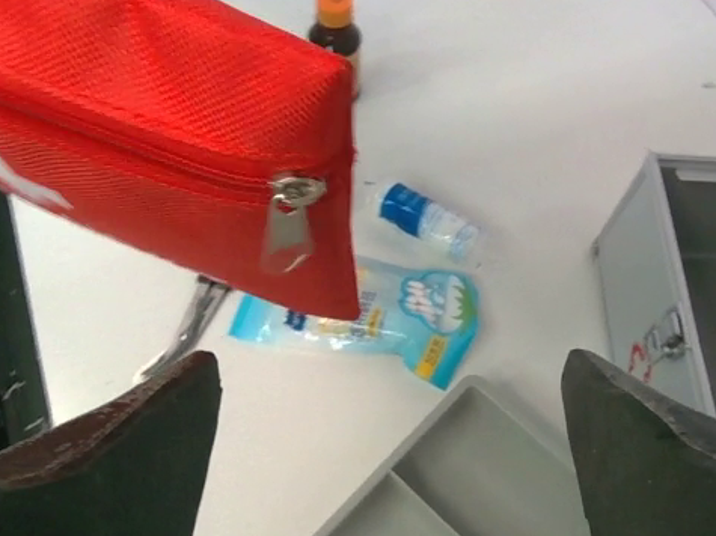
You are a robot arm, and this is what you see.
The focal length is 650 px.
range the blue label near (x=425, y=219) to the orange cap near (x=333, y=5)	0.180 metres
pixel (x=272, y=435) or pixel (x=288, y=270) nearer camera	Pixel (x=288, y=270)
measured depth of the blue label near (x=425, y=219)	0.490 metres
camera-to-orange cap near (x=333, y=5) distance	0.507 metres
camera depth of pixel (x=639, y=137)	0.577 metres
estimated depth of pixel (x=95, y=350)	0.464 metres
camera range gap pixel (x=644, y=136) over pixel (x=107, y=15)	0.457 metres
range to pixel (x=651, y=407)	0.100 metres
